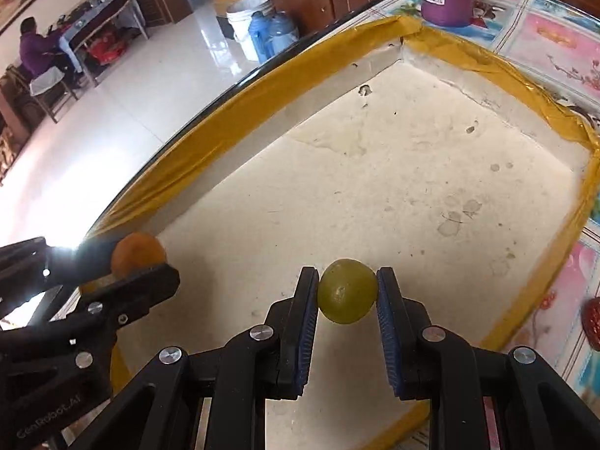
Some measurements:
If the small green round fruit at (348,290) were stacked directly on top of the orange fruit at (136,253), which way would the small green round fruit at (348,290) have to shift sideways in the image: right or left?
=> left
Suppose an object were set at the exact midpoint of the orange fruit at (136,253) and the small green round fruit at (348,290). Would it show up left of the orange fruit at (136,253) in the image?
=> no
